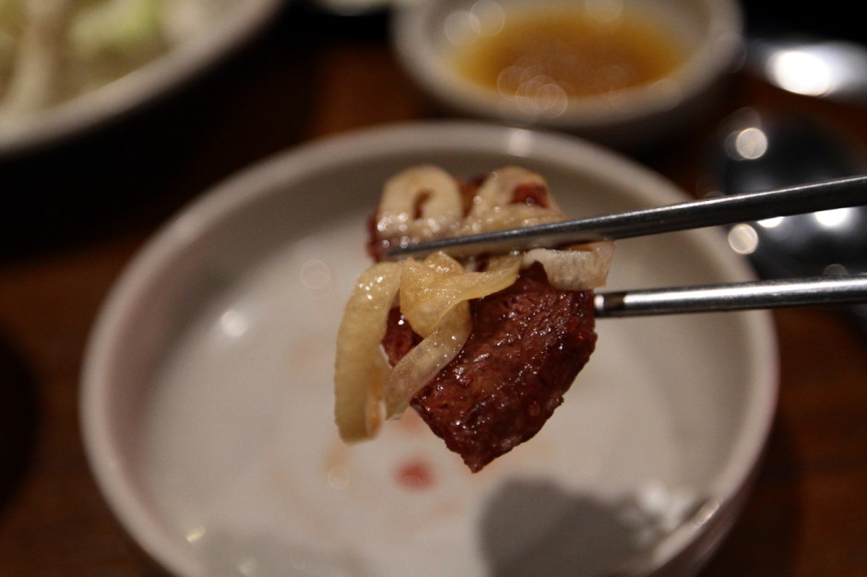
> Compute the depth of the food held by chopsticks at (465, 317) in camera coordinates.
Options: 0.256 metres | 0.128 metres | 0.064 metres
0.128 metres
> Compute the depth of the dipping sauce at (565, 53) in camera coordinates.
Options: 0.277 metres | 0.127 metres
0.277 metres
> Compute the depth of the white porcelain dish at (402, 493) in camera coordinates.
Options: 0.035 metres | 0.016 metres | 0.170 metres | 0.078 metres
0.170 metres
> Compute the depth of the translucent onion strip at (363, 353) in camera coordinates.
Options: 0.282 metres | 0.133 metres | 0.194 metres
0.133 metres
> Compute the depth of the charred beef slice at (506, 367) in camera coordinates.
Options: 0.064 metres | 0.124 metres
0.124 metres
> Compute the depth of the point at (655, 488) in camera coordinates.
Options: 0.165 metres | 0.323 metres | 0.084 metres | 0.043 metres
0.165 metres
